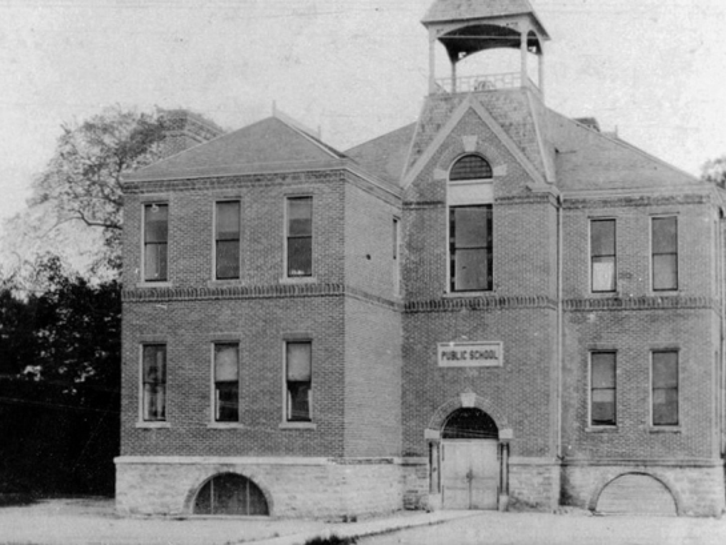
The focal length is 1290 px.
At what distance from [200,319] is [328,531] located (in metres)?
7.10

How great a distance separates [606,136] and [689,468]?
9.19m

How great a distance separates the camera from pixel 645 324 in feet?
105

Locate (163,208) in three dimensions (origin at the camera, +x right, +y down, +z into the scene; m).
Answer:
(-4.79, -1.53, 30.91)

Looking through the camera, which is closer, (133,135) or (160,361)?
(160,361)

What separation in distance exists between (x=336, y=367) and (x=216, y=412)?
315 cm

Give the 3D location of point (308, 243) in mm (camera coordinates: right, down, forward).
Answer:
(-1259, -676, 29666)

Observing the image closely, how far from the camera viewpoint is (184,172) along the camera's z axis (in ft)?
100

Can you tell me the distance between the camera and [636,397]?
31736 mm

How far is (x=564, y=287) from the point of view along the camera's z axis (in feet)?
107

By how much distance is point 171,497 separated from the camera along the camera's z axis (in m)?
29.7

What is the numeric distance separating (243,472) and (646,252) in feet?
37.5

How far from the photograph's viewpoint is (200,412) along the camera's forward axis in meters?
29.8

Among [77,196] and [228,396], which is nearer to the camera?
[228,396]

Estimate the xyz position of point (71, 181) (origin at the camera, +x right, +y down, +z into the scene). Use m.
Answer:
(-10.33, -3.21, 45.68)

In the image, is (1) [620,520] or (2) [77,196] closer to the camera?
(1) [620,520]

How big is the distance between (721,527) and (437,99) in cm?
1305

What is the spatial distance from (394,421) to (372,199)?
18.4 feet

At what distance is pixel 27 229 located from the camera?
44824 mm

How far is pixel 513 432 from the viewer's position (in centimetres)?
3154

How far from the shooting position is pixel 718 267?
33569 millimetres
